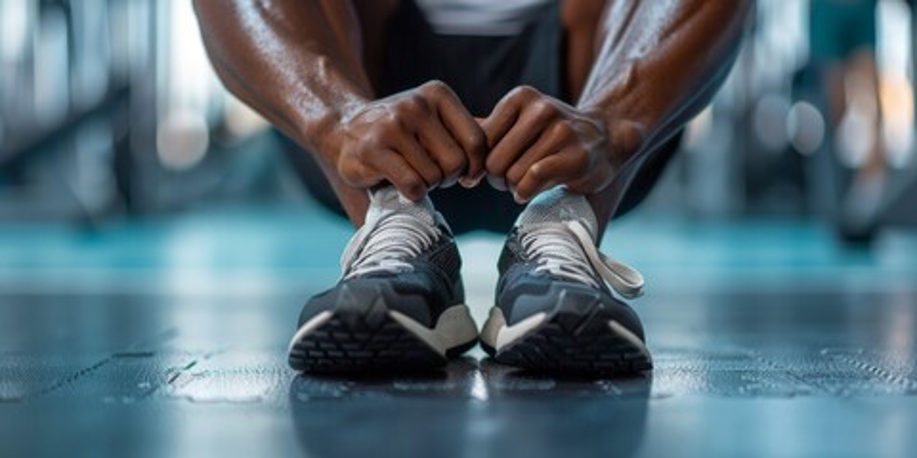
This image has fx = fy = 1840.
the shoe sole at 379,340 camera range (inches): 50.2
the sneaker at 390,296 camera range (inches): 49.8
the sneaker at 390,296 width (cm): 10.8
